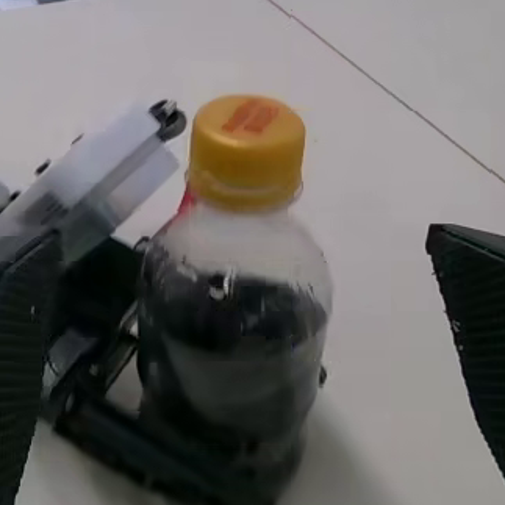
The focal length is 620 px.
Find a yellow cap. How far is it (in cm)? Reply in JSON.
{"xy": [247, 138], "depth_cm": 15.5}
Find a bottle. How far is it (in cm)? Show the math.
Position in the image: (233, 288)
Edge pixels: (143, 274), (330, 300)
Size in the image = √((330 − 143)² + (300 − 274)²) = 189 px
True size ≈ 5.7 cm
Distance from the camera = focal length × true size / size in the image = 620 × 5.7 / 189 = 18.7 cm
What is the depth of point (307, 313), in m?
0.18
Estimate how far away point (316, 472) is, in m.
0.24
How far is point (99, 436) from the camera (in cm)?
20.7
